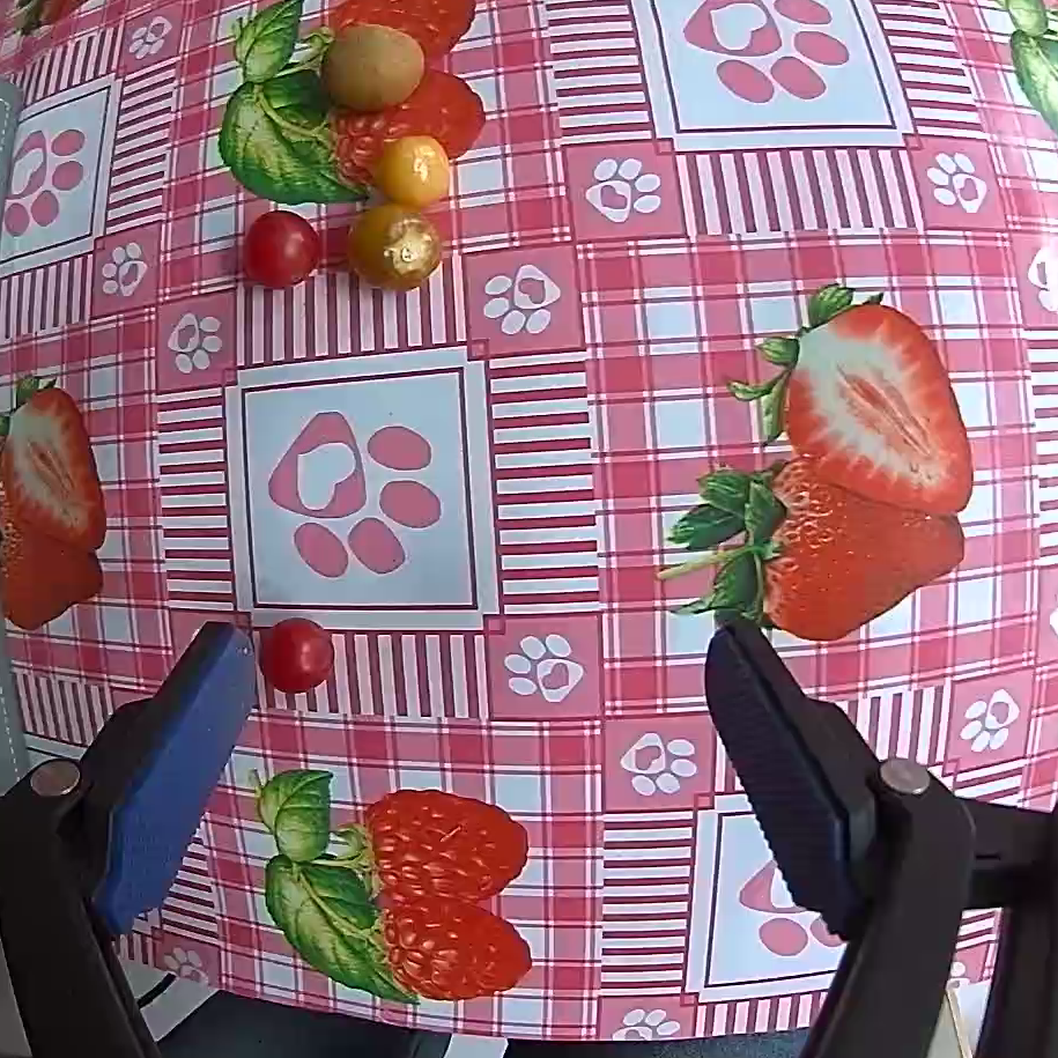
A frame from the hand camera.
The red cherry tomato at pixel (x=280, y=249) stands 16 millimeters high.
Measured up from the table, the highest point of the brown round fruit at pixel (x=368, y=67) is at 22 millimeters.
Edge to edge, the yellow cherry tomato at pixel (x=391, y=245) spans 24 millimeters.
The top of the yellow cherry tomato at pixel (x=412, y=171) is 17 millimeters above the table.
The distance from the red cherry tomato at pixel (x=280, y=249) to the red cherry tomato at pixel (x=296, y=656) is 106 millimeters.
